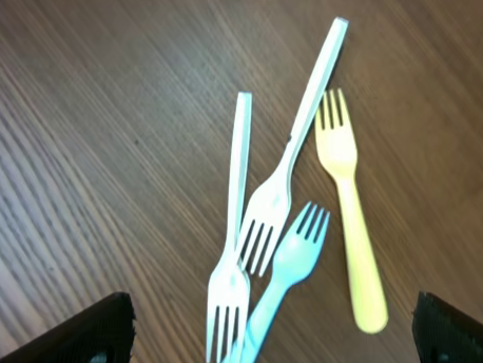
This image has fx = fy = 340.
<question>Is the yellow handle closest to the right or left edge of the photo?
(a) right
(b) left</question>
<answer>a</answer>
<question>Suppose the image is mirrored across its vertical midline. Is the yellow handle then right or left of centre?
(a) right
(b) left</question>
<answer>b</answer>
